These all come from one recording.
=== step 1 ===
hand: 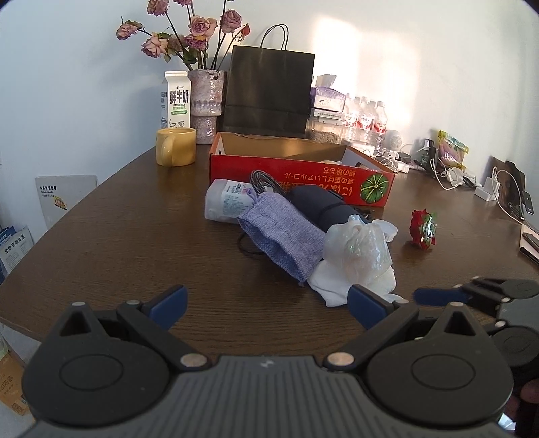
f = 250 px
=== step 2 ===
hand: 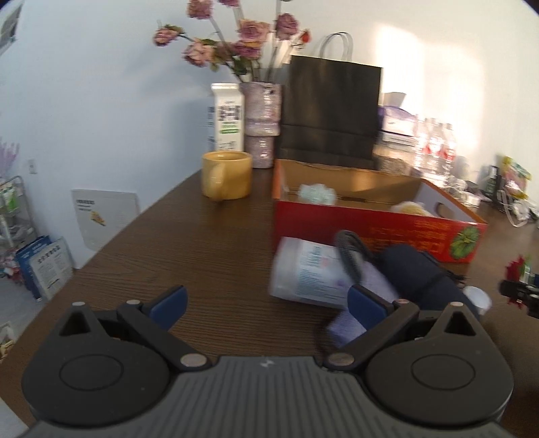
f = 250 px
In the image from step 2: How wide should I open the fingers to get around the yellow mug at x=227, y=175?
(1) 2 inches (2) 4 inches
2

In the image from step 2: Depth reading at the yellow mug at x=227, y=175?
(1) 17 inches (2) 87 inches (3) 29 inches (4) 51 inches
1

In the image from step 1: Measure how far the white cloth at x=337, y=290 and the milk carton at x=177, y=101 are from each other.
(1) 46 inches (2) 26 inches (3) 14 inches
2

